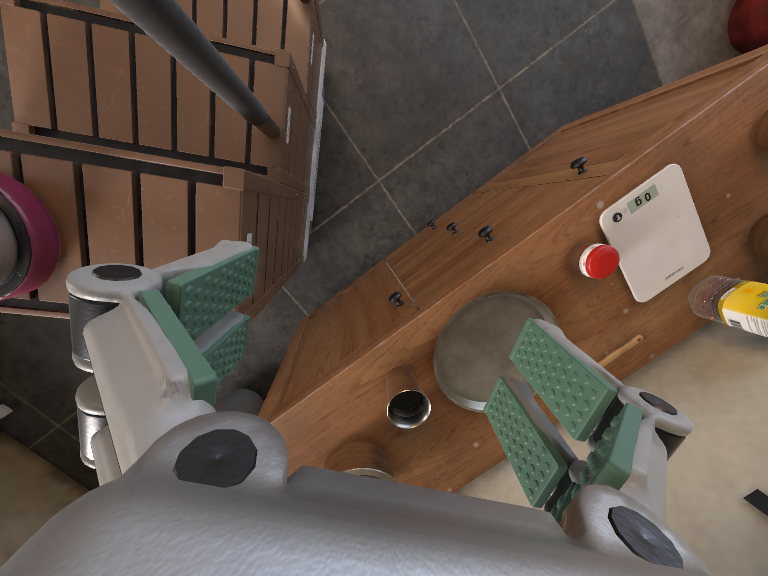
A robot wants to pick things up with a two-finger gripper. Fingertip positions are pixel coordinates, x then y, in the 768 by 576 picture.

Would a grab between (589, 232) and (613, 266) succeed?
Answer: Yes

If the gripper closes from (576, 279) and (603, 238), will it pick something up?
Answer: Yes

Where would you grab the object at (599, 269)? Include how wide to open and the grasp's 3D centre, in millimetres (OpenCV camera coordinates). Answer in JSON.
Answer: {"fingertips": [[583, 280], [599, 237]], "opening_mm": 81, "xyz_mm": [383, -52, 544]}

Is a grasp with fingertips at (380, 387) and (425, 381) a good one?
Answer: Yes

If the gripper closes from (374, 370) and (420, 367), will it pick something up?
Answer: No

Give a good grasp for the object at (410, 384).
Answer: [[382, 392], [422, 378]]

